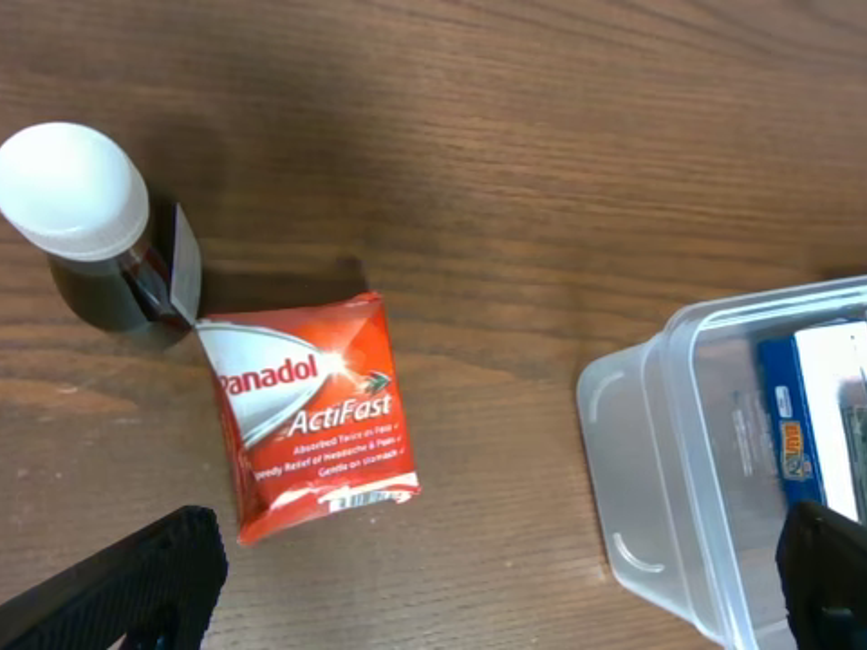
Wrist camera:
Question: Up or down in my own frame, to aim at the white cap at (71,204)?
Answer: Up

Question: Does the TCP fall short of the red Panadol ActiFast box at (306,419) after 80 mm along its heading? Yes or no?
Answer: Yes

Question: How far to the side of the end effector does the white cap at (71,204) lie (mm)?
Answer: Left 97 mm

Question: What depth would a depth sensor at the camera report for the white cap at (71,204) (mm)?
Answer: 137 mm

